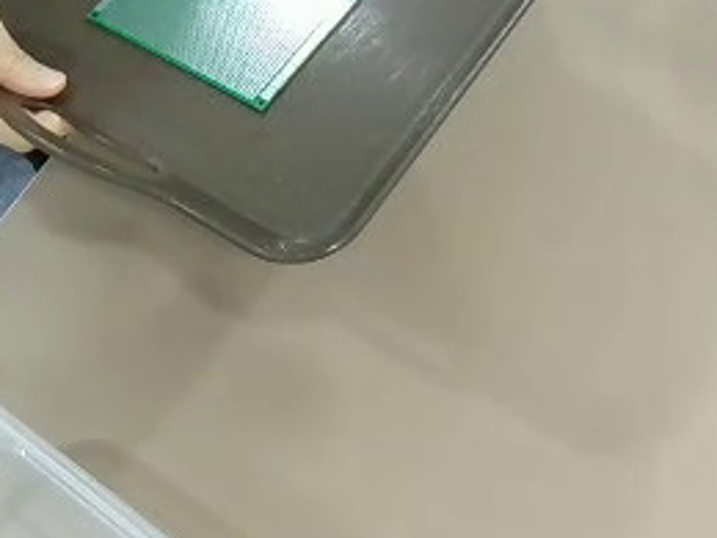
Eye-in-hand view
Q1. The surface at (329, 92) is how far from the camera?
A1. roughly 0.469 m

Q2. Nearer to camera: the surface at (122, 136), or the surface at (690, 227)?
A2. the surface at (122, 136)

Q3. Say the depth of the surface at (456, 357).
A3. roughly 0.585 m

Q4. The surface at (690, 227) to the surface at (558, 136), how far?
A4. roughly 0.105 m

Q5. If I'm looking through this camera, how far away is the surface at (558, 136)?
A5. roughly 0.644 m

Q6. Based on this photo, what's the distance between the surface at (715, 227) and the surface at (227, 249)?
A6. roughly 0.311 m

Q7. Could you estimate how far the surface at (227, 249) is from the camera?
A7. roughly 0.623 m

